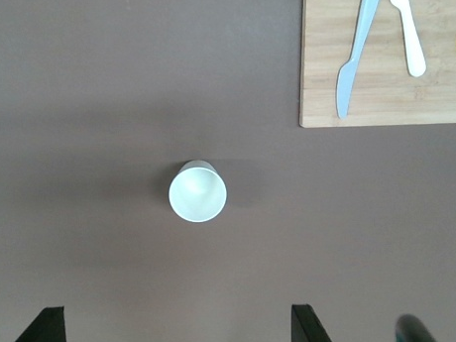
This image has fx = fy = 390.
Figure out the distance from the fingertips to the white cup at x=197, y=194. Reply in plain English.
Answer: Straight-line range from the fingertips to the white cup at x=197, y=194: 38.8 cm.
